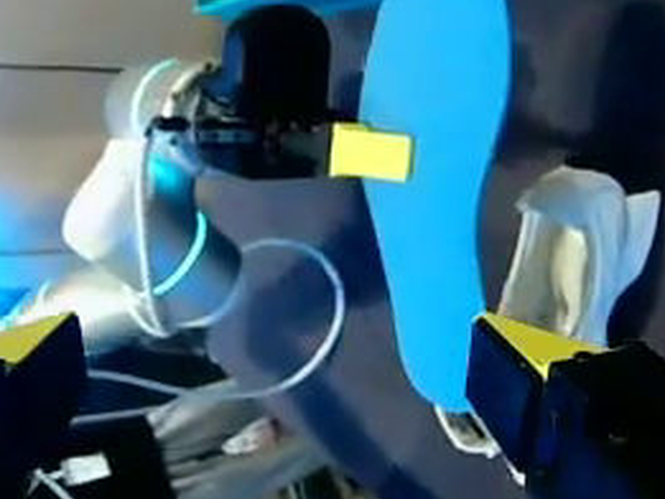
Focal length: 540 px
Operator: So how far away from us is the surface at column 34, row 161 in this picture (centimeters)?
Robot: 175.3
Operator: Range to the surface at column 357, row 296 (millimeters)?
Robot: 687
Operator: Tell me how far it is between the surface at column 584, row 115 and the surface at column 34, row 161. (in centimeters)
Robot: 189.1
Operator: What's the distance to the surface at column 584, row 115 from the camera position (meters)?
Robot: 0.408
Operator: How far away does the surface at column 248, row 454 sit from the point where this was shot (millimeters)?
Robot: 1542
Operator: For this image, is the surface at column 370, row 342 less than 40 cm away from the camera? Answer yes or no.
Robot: no
